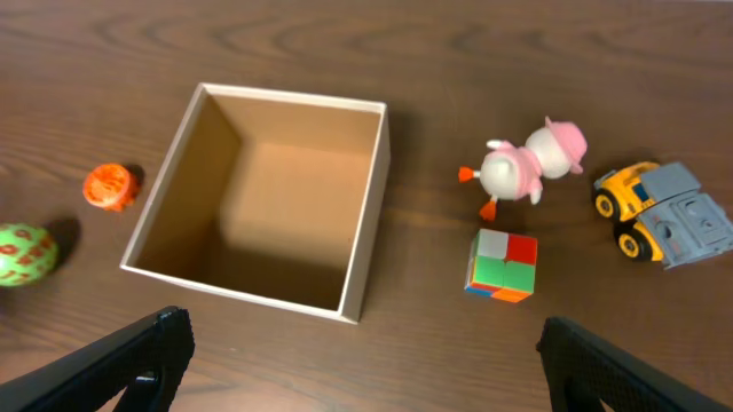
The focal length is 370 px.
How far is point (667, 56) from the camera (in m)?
0.43
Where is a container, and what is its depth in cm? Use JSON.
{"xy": [293, 204], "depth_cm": 41.4}
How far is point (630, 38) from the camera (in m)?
0.45
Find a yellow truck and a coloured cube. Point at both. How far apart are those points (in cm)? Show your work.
Yellow truck: at (659, 211), depth ≈ 31.1 cm
Coloured cube: at (503, 264), depth ≈ 31.8 cm
Gap across the image ≈ 13.8 cm
Depth gap = 31.8 − 31.1 = 0.7 cm
Total distance = √(gap across the image² + depth gap²) = √(13.8² + 0.7²) = 13.8 cm
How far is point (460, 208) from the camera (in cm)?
39.2
